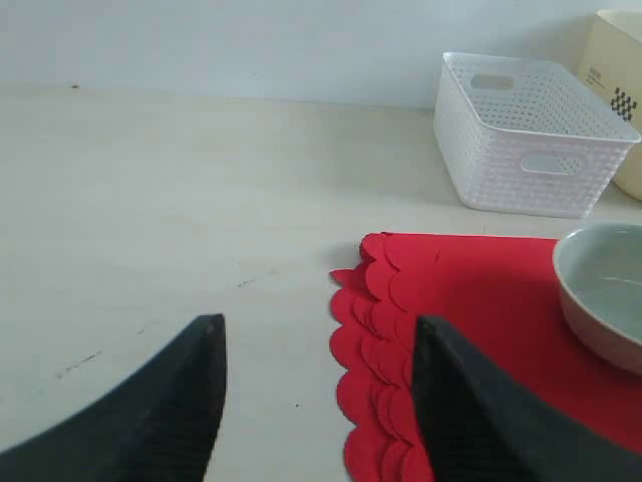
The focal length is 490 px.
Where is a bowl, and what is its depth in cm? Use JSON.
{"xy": [598, 258], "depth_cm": 38.2}
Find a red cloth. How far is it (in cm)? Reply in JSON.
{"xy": [492, 285], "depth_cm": 38.8}
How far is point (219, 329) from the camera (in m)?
0.11
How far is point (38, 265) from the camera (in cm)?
37.8
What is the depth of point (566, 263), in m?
0.36
